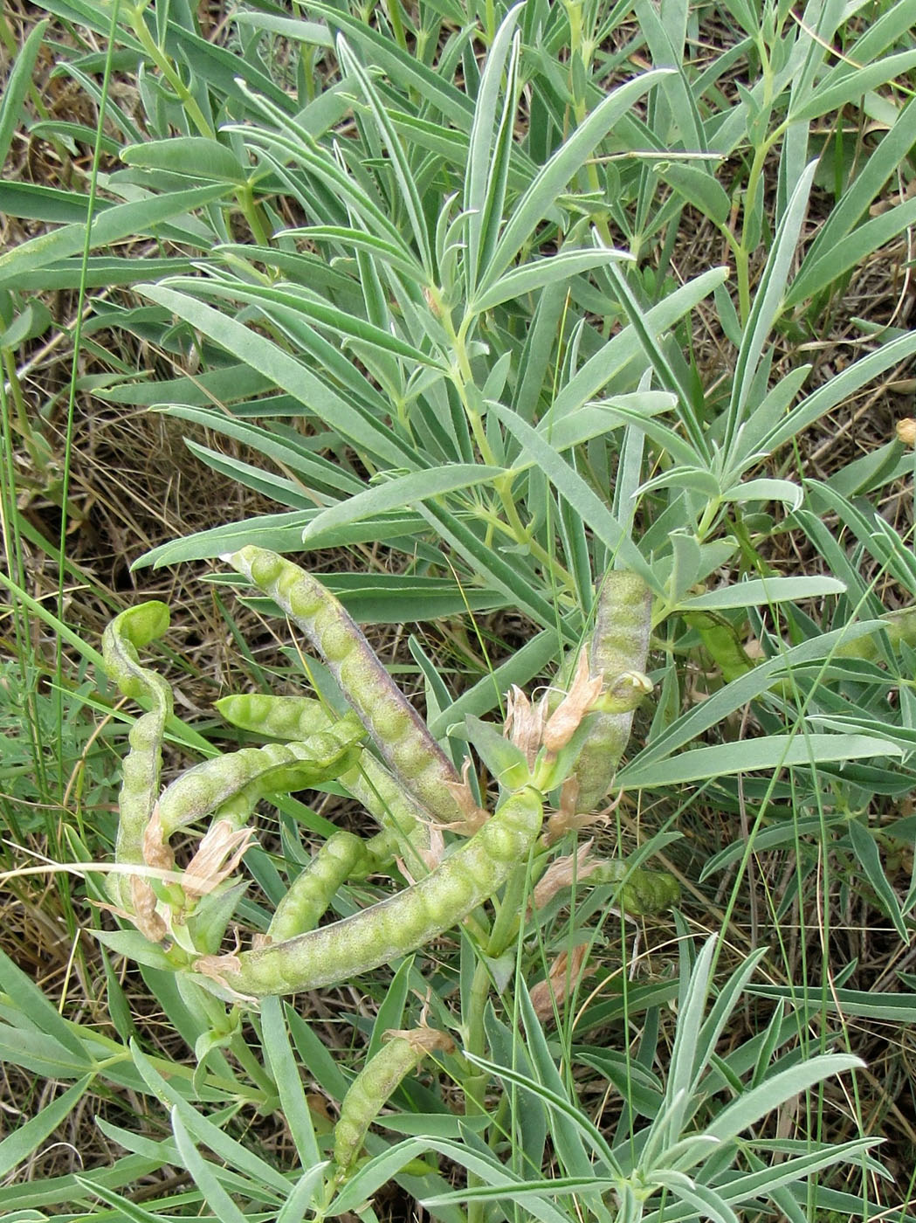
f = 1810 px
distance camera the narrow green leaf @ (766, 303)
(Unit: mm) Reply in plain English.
The narrow green leaf @ (766, 303) sits 321 mm from the camera.
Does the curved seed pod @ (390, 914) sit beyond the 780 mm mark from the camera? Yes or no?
no
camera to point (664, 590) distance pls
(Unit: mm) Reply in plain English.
The depth of point (664, 590) is 332 mm.
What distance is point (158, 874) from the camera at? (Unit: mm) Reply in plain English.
The distance between the lens and point (158, 874) is 305 mm.
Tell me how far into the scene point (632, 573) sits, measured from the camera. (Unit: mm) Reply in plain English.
The depth of point (632, 573) is 330 mm.
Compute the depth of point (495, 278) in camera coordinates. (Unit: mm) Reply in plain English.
From where the picture was taken, point (495, 278) is about 323 mm away.
